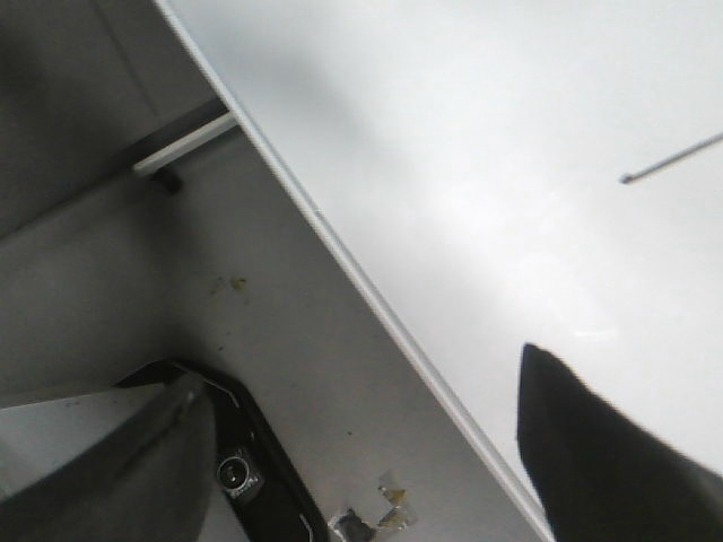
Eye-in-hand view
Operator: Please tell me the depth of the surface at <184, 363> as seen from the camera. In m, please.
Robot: about 1.071 meters
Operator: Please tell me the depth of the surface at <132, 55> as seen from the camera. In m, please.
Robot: about 0.943 meters
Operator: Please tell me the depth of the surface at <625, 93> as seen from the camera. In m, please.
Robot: about 0.284 meters
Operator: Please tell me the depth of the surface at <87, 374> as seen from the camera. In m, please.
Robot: about 1.109 meters
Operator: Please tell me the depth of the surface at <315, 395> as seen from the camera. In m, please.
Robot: about 1.085 meters
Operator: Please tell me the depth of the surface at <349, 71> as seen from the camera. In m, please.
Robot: about 0.417 meters
